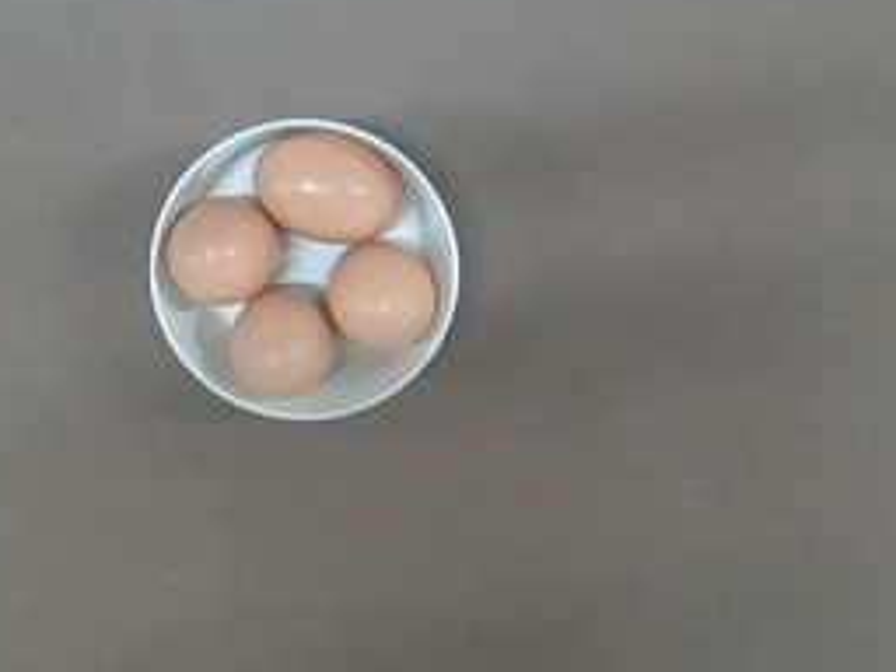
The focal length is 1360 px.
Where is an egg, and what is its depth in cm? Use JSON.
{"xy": [225, 246], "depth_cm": 51.7}
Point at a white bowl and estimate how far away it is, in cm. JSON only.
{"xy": [365, 376], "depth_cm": 54.1}
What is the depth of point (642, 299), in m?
0.571
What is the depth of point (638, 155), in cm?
55.8
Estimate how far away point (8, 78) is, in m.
0.552
